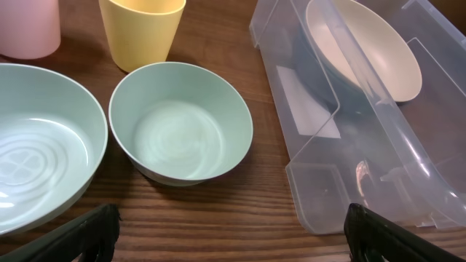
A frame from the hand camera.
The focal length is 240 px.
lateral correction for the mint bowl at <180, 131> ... left
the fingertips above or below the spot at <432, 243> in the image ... above
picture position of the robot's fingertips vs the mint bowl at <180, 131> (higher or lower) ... lower
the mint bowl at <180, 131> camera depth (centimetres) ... 23.4
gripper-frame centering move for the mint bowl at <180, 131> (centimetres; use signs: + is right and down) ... (-5.2, 3.1)
